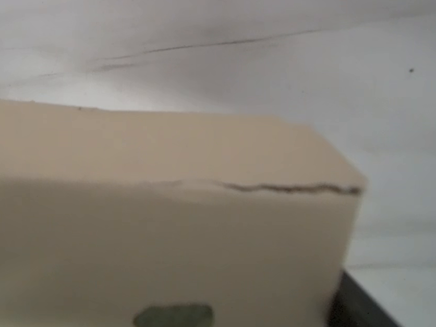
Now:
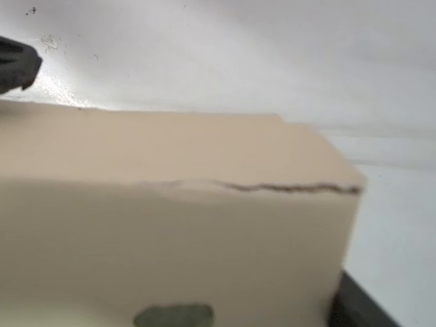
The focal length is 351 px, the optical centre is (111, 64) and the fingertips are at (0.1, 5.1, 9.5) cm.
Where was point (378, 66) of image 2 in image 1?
[380, 156]
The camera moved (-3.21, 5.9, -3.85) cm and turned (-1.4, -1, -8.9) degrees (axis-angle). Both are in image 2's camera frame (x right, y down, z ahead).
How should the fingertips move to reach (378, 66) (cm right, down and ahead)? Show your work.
Same point in image 1: (380, 156)
Lens distortion: small
With the camera's turn undone = (380, 156) rotated by (1.4, 1, 8.9) degrees = (371, 189)
Disparity in y = 189 - 66 = 123 px
Pixels from centre = 189 - 64 = 125 px
Depth = (focal length * move down - pixels from centre * move ahead) / disparity = (351 * 5.9 - 125 * (-3.85)) / 123 = (2070.9 - (-481.25)) / 123 = 2552.15 / 123 = 20.7 cm
Right of the camera = (x - centre x) * depth / focal length = (378 - 111) * 20.7 / 351 = 15.7 cm
Down from the camera = (y - centre y) * depth / focal length = (66 - 64) * 20.7 / 351 = 0.1 cm
From the fingertips = (right, down, depth) - fingertips = (15.7, 0.1, 20.7) - (0.1, 5.1, 9.5) = (15.6, -5.0, 11.2) cm
Would the fingertips close on that exact spot? no
